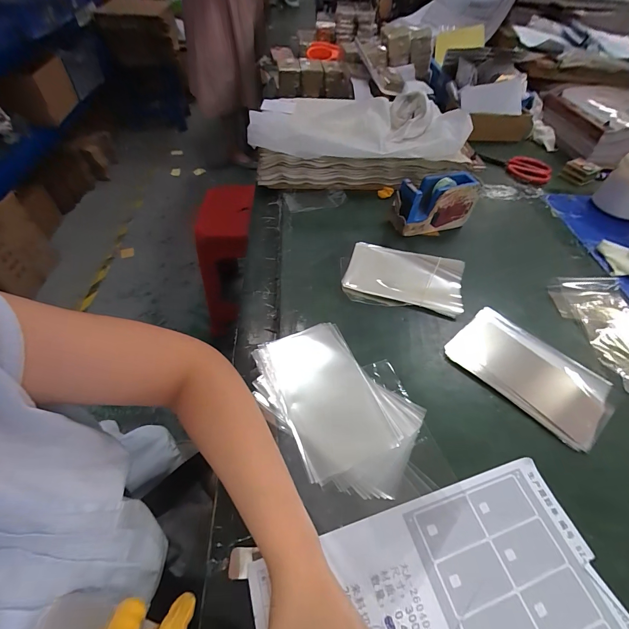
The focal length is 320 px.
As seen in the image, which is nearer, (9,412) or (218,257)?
(9,412)

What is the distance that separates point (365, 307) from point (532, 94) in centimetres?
85.8

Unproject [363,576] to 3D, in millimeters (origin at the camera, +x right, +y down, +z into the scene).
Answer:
(41, 220, 266)

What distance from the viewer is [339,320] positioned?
425 mm

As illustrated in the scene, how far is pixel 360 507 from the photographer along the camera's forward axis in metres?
0.296

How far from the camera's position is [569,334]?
439 millimetres

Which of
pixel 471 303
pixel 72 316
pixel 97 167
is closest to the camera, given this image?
pixel 72 316

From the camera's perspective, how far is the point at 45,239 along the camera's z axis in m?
1.365

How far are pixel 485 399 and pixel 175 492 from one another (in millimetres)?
392

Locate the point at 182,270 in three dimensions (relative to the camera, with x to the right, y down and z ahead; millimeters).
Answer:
(-653, -218, 1565)

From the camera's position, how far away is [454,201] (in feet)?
1.706

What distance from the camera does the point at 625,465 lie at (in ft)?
1.079

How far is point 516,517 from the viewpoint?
30.0 cm

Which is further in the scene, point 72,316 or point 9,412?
point 72,316

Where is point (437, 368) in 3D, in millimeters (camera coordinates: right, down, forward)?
(152, 67, 392)

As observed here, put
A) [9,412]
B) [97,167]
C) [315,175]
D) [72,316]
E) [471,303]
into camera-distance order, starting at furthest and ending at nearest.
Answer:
[97,167]
[315,175]
[471,303]
[72,316]
[9,412]

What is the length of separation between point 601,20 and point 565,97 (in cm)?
52.2

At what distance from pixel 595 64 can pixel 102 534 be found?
1340 mm

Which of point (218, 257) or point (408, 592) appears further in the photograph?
point (218, 257)

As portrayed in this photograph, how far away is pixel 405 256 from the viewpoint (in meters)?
0.504

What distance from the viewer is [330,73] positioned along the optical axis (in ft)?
2.890

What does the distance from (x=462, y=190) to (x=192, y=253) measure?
1.373 meters

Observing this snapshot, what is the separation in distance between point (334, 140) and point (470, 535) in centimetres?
62.9
